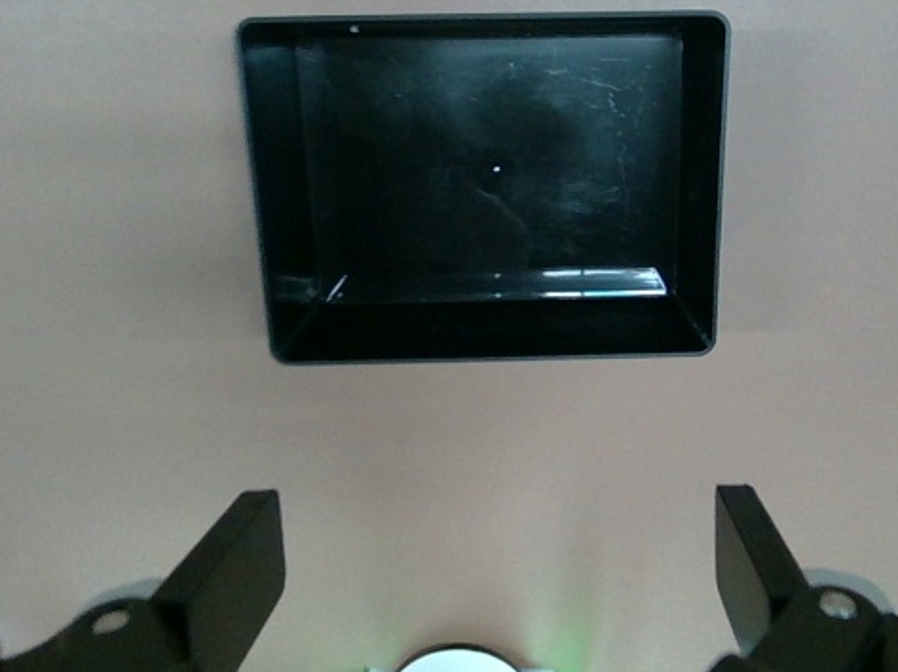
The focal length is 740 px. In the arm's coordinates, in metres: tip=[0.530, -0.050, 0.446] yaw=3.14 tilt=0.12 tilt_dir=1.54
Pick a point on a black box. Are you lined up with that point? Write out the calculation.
Black box: pixel (695, 181)
Spot straight below the gripper: (530, 173)
Gap right in the picture: about 0.125 m
Gap up in the picture: about 0.000 m
Picture right, in the arm's axes = (cos(yaw), sin(yaw)) = (cos(3.14), sin(3.14)) = (-1.000, 0.002)
Picture up, in the arm's axes = (-sin(yaw), cos(yaw)) = (-0.002, -1.000)
Move = gap right * picture right + gap up * picture up = 0.125 * (-1.000, 0.002) + 0.000 * (-0.002, -1.000) = (-0.125, 0.000) m
Target = tip + move = (0.530, -0.050) + (-0.125, 0.000) = (0.405, -0.050) m
Distance to move = sqrt((-0.125)^2 + 0.000^2) = 0.125 m
Lined up (within 0.02 m)? 0.125 >= 0.02, so no
